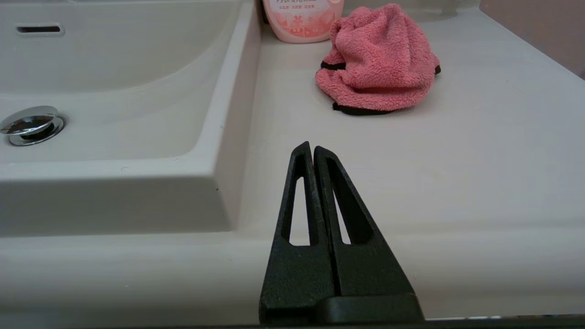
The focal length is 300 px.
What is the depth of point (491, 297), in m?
0.20
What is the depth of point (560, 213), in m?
0.21
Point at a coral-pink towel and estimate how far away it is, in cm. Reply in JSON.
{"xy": [376, 59], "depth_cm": 28.3}
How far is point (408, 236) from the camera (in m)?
0.20
